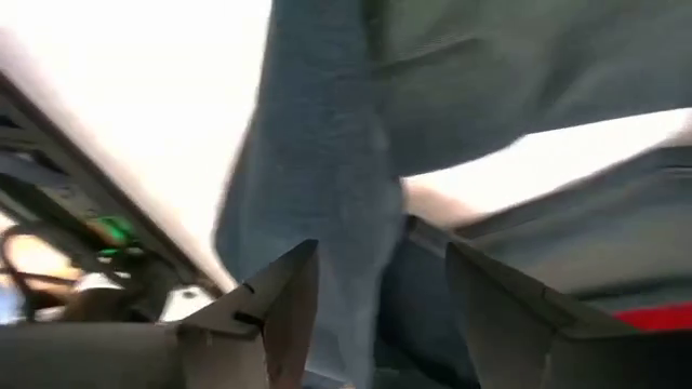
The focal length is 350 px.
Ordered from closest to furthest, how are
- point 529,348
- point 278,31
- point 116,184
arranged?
1. point 529,348
2. point 278,31
3. point 116,184

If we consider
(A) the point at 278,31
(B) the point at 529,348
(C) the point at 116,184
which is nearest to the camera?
(B) the point at 529,348

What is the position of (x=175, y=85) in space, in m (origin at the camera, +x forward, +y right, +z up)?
(0.195, -0.096, 0.062)

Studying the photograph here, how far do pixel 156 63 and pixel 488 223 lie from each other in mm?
271

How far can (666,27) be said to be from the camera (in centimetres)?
18.7

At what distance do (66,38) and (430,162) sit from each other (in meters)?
0.216

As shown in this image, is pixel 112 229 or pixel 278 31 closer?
pixel 278 31

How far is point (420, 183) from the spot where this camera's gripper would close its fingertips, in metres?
0.168

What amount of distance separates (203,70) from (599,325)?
0.655 feet

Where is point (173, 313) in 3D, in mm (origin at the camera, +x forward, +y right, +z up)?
(341, -170, -115)

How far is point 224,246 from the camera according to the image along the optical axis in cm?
27.2

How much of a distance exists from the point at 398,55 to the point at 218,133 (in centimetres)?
11.8

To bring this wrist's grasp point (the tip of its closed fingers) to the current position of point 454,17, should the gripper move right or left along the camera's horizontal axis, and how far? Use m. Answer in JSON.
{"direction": "right", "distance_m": 0.045}

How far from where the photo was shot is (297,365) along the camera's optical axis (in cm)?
8.2

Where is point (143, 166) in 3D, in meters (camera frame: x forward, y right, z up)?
(0.231, -0.135, 0.019)

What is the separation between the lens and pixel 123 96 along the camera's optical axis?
7.72 inches

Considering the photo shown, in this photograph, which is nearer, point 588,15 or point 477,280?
point 477,280

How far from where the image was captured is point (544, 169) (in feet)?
0.875

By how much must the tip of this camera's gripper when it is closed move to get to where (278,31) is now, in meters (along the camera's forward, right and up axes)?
(0.061, -0.044, 0.099)

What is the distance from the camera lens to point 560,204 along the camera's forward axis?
28.8cm

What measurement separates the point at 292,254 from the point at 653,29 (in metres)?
0.230

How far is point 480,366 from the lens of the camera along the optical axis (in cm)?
8.2

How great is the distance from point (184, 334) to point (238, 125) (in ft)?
0.642

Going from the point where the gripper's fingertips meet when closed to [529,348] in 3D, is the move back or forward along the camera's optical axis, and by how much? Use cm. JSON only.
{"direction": "back", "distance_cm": 4.6}

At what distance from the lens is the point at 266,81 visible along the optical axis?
0.186 m

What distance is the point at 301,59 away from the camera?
0.177 meters
